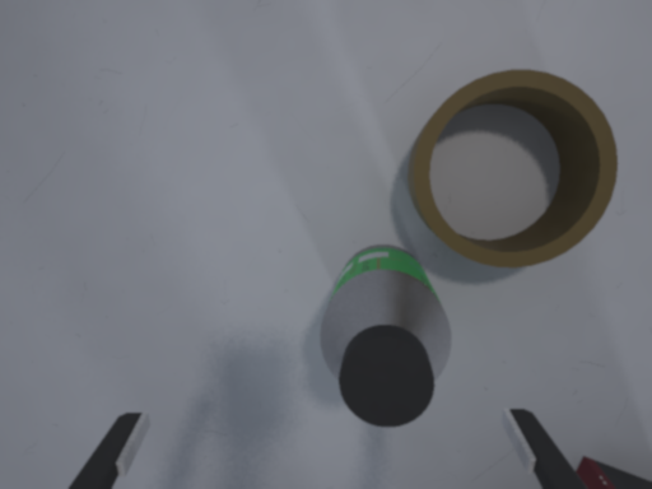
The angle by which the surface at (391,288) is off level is 64 deg.
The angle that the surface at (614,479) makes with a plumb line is 0 deg.
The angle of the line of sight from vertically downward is 10 deg.
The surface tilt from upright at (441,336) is 26 deg.
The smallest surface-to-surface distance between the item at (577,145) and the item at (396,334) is 18 mm.
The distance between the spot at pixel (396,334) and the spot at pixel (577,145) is 152 mm.
